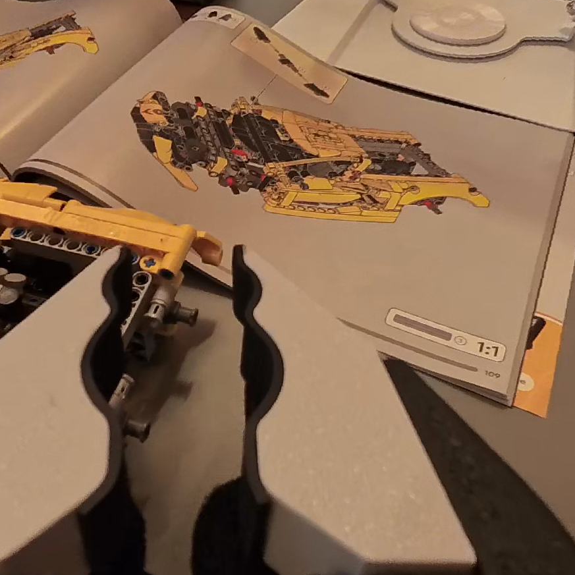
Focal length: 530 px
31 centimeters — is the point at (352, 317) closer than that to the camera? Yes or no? yes
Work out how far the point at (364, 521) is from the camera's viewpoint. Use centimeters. about 6.9 centimeters
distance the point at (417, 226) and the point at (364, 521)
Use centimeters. about 22.4 centimeters
